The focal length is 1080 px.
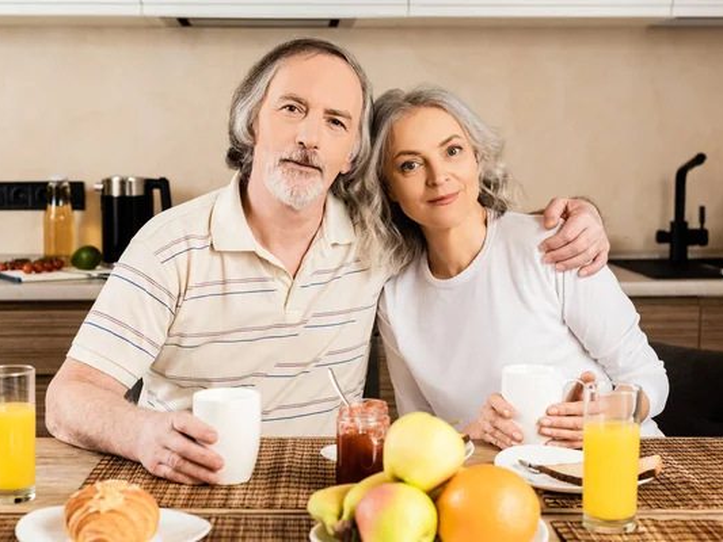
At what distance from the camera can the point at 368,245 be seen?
2.02m

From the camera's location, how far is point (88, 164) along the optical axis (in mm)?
3339

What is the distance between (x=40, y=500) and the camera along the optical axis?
51.9 inches

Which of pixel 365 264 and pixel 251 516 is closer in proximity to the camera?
pixel 251 516

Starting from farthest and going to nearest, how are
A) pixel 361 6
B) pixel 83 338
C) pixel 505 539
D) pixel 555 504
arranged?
pixel 361 6 → pixel 83 338 → pixel 555 504 → pixel 505 539

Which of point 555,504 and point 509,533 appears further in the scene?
point 555,504

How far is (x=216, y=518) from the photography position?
1.26 meters

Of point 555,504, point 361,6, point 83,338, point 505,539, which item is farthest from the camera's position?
point 361,6

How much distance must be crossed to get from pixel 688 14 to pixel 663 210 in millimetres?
663

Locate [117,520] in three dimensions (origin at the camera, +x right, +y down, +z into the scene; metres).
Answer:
(-0.25, 0.26, 1.12)

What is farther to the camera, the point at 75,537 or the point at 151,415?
the point at 151,415

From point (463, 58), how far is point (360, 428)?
7.20ft

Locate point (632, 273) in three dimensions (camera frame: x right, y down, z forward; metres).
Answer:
(0.76, 0.01, 3.02)

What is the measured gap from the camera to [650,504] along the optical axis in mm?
1317

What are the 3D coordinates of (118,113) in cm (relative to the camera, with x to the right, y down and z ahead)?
(-75, -49, 333)

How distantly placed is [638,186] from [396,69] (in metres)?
0.84

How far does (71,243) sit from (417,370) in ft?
5.53

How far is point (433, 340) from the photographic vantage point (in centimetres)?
199

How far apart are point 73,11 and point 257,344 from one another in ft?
4.72

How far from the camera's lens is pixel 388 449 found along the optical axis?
1.15 metres

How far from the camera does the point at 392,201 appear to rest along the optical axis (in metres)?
2.06

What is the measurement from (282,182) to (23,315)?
1183 millimetres

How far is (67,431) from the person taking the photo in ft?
5.13
